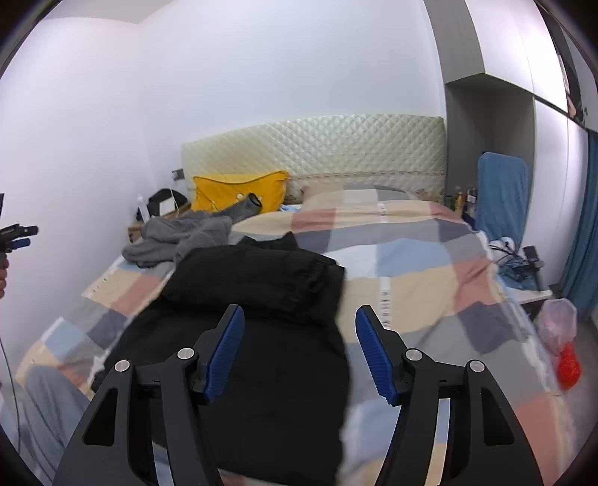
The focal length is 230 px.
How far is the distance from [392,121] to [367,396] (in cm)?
127.1

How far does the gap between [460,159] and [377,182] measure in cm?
57.9

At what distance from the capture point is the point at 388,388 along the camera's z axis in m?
0.06

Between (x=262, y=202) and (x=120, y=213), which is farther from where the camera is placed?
(x=120, y=213)

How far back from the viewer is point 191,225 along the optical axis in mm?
1028

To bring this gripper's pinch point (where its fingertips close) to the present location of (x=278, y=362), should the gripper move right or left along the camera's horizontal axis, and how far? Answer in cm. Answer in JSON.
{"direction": "left", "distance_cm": 3.5}

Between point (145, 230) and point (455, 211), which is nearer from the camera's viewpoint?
point (145, 230)

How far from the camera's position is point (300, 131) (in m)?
1.20

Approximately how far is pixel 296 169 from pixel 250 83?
2.169 ft

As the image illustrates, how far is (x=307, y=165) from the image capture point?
127.5cm

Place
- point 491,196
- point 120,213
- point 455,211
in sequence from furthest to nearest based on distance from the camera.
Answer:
1. point 120,213
2. point 455,211
3. point 491,196

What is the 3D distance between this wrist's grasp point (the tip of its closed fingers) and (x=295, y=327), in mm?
362

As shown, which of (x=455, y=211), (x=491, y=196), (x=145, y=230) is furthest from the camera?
(x=455, y=211)

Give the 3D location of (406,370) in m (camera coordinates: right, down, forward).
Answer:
(0.039, 0.042, 0.066)

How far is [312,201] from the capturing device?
1.13 m

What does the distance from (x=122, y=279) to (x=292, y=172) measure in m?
1.08

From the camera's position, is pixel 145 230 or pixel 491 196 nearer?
pixel 491 196

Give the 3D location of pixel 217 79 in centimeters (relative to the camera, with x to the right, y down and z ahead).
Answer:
(-53.2, -113.8, 116.3)

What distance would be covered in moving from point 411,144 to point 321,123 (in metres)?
0.53

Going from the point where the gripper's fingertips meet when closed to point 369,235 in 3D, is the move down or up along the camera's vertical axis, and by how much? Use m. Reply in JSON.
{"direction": "up", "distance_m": 0.088}

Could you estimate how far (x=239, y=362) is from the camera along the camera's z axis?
0.37 metres

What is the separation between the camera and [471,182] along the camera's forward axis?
110.0 cm

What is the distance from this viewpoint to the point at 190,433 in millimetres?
41

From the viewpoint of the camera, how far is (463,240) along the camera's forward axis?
684 millimetres

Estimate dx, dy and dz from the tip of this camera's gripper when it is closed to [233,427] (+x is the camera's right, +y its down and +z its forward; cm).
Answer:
(-9.4, 22.5, 12.4)

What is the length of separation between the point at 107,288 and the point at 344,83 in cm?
161.0

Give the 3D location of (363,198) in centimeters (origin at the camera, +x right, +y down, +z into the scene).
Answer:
(32.1, -24.5, 105.2)
